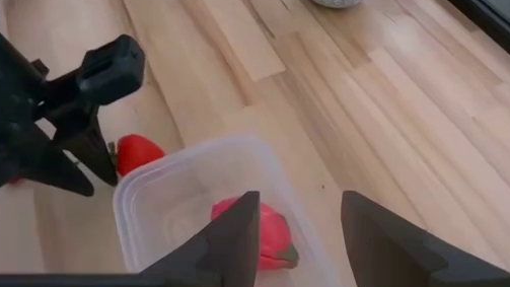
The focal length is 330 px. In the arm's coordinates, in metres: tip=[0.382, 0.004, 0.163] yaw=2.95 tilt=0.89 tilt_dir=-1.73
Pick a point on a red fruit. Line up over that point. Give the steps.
Red fruit: at (138, 151)
Spot straight below the gripper: (295, 281)
Error right in the picture ≈ -0.135 m
Error up in the picture ≈ 0.102 m
Picture right, in the arm's axes = (cos(yaw), sin(yaw)) = (cos(2.95), sin(2.95)) = (-0.982, 0.190)
Picture up, in the arm's axes = (-sin(yaw), cos(yaw)) = (-0.190, -0.982)
Move = error right * picture right + error up * picture up = -0.135 * (-0.982, 0.190) + 0.102 * (-0.190, -0.982) = (0.113, -0.126) m
Target = tip + move = (0.382, 0.004) + (0.113, -0.126) = (0.495, -0.122) m
Length of the move = sqrt(0.113^2 + (-0.126)^2) = 0.169 m
Lined up already (within 0.02 m)? 0.169 >= 0.02, so no
